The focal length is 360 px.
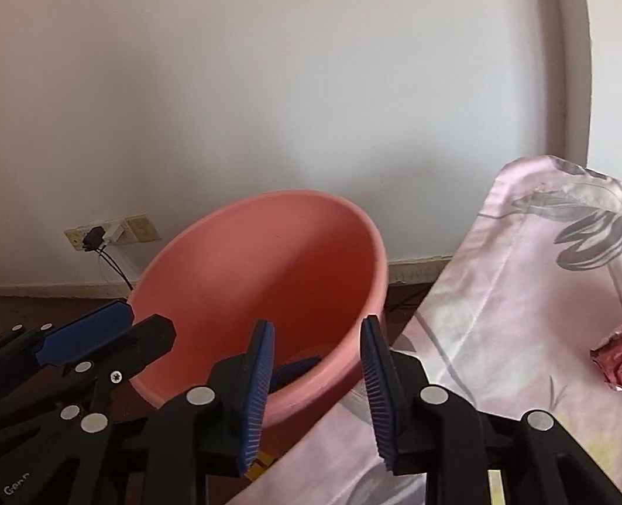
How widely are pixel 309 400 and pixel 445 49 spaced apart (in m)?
0.55

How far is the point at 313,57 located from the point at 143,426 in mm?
601

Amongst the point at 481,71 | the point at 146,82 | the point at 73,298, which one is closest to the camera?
the point at 481,71

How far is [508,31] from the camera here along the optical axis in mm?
434

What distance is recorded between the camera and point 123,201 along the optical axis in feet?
2.85

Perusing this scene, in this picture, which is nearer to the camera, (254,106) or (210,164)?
(254,106)

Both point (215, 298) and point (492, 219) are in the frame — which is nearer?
point (492, 219)

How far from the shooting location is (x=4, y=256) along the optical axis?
4.252ft

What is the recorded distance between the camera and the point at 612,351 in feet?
0.46

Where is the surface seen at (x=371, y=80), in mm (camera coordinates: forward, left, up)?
(556, -103, 290)

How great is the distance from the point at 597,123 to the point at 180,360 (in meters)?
0.64

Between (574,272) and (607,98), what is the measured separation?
383mm

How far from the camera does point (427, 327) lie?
218 millimetres

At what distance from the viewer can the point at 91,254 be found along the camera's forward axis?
107.3 centimetres

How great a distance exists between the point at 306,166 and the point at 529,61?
47.0 cm

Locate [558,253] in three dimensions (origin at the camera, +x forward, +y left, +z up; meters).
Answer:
(0.227, -0.187, -0.003)

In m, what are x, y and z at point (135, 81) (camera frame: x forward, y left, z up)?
(0.619, 0.364, 0.347)

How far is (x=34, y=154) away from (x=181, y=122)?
1.867 ft

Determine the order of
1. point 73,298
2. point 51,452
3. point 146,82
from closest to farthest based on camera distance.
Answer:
1. point 51,452
2. point 146,82
3. point 73,298

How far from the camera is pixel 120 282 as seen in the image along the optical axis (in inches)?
45.07

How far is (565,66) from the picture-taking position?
17.15 inches

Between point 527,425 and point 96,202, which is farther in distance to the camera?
point 96,202

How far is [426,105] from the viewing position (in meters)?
0.57
